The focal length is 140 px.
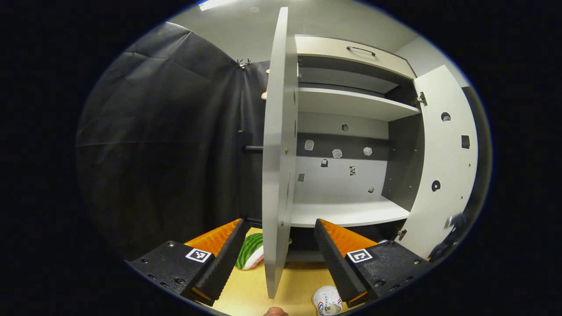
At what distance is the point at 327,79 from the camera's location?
0.497 m

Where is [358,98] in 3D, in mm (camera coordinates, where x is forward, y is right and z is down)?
(334, 232, -209)

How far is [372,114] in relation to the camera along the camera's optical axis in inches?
17.85

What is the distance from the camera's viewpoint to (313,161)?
22.86 inches

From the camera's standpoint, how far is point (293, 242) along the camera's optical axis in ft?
1.584

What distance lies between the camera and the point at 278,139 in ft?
0.367

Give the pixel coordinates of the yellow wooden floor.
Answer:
(246,294)

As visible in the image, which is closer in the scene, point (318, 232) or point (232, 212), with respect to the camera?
point (318, 232)

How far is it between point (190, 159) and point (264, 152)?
566 millimetres

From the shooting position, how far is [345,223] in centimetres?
34.7

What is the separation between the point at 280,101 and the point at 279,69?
0.131 ft

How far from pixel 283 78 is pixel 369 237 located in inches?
28.09

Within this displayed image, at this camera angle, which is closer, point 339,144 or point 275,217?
point 275,217

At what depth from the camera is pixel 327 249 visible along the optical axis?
0.090m

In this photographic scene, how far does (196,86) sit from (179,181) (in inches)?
19.94

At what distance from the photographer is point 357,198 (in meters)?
0.534

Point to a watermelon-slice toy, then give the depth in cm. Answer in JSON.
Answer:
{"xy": [250, 257], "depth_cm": 44.2}

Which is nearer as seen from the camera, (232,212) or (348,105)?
(348,105)

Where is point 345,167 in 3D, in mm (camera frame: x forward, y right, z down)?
(559, 277, 39)
